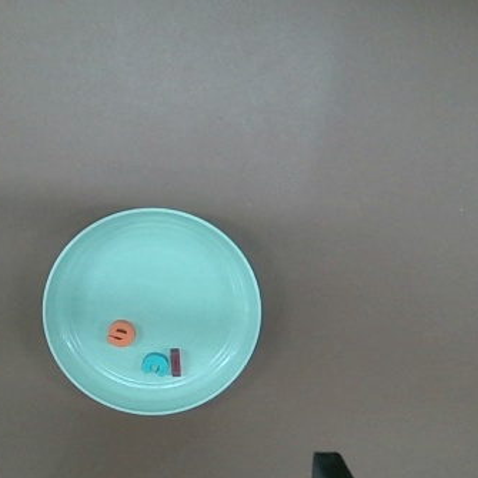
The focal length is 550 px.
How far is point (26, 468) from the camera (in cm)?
56.0
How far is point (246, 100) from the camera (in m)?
0.49
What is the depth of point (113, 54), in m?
0.48
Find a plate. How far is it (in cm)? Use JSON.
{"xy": [154, 268], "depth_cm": 51.5}
